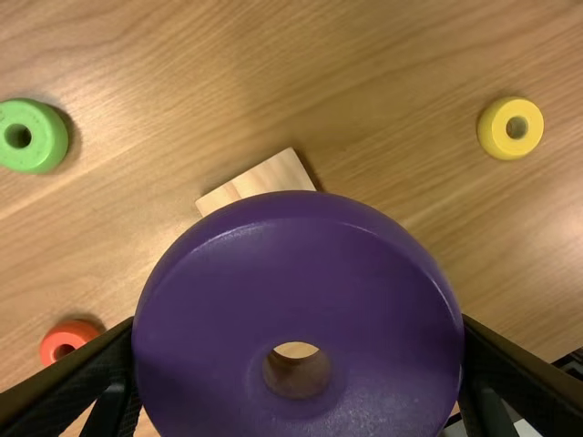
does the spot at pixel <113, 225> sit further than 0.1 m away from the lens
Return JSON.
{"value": true}
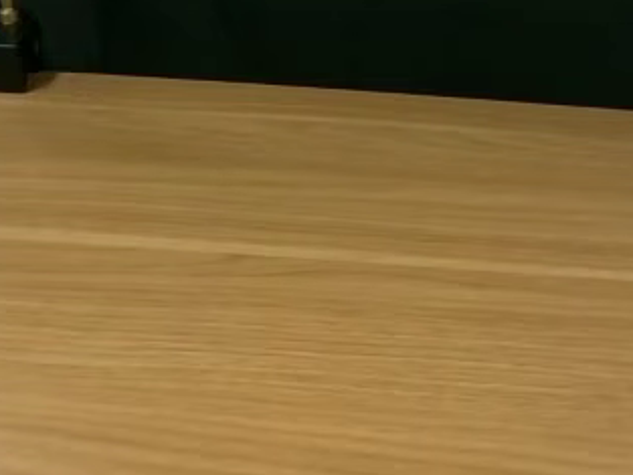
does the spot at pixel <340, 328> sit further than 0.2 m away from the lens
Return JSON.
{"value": true}
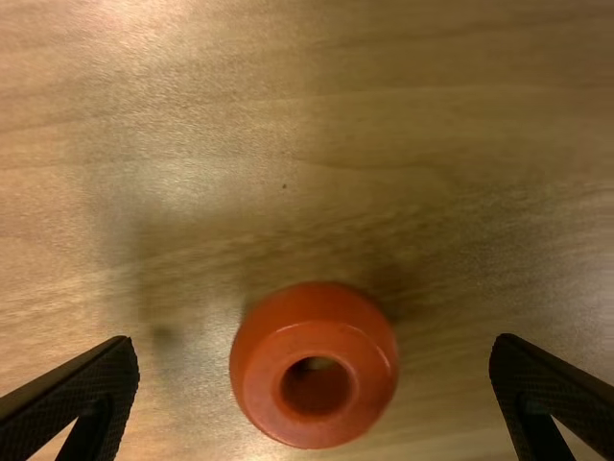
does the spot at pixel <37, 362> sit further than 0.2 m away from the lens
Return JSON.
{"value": false}
